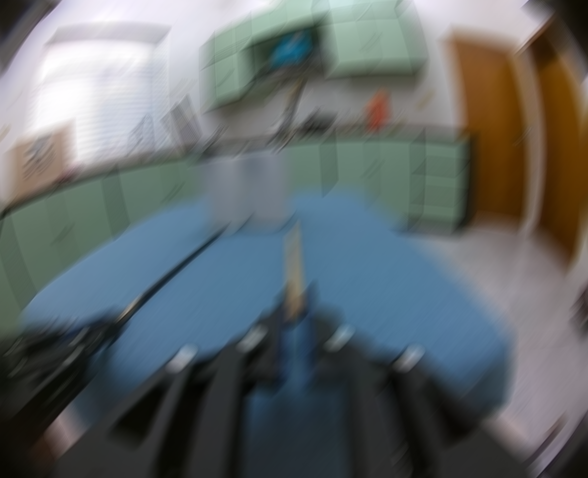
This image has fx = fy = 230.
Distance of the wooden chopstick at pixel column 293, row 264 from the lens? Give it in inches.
It's 6.6 in away.
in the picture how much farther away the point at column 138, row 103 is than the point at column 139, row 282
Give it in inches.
48.7 in behind.
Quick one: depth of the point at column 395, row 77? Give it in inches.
That's 57.5 in.
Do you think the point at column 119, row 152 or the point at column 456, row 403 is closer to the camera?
The point at column 456, row 403, it seems.
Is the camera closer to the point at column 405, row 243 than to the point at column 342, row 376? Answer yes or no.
no
